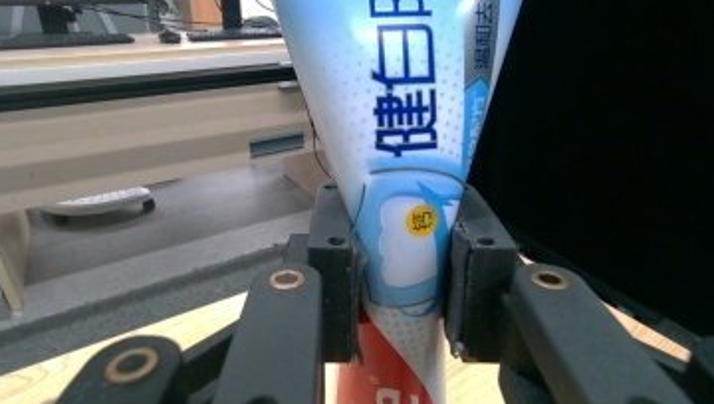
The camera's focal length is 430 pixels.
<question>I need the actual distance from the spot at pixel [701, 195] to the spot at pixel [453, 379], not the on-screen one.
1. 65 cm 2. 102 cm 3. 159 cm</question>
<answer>1.</answer>
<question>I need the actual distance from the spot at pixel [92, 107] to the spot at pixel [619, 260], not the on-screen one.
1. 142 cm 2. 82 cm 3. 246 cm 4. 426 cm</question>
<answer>1.</answer>
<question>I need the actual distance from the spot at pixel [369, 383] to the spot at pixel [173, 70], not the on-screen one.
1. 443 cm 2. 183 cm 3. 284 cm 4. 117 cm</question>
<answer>4.</answer>
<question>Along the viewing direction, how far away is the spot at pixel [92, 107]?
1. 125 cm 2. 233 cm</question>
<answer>1.</answer>
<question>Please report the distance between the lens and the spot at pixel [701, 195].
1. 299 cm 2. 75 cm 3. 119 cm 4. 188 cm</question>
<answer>2.</answer>
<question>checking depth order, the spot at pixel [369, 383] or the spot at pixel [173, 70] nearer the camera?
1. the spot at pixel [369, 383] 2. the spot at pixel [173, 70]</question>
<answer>1.</answer>
